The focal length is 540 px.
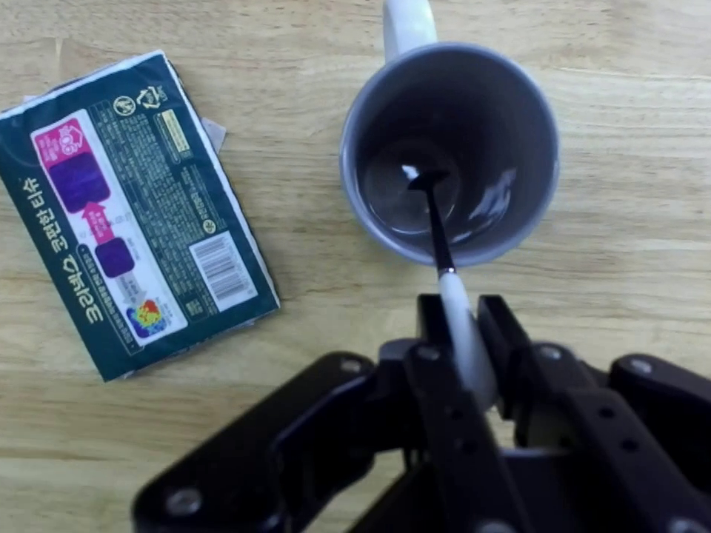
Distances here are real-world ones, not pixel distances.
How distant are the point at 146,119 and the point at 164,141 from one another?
1.5cm

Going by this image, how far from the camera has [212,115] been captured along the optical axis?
327mm

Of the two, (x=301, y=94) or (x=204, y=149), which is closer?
(x=204, y=149)

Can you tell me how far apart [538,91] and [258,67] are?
7.24 inches

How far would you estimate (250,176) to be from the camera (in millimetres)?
329

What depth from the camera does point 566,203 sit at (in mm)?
334

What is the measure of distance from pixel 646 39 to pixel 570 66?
0.163 feet

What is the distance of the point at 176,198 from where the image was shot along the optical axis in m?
0.302

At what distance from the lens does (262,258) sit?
31.7cm

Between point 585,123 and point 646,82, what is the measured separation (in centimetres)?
4.5

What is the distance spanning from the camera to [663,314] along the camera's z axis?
1.113 ft

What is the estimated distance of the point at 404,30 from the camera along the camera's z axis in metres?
0.221

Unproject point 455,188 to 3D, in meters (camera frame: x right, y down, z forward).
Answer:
(0.060, -0.046, 0.322)

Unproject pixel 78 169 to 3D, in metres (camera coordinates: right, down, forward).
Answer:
(-0.149, -0.053, 0.297)

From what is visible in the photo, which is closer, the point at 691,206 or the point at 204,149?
the point at 204,149

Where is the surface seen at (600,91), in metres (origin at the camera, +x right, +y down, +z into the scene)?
(0.149, -0.107, 0.330)

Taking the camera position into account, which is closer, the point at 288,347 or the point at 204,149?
the point at 204,149

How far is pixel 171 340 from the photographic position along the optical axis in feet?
1.006

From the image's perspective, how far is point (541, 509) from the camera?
0.083 metres

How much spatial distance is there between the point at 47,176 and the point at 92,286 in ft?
0.208

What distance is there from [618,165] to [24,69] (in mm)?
360
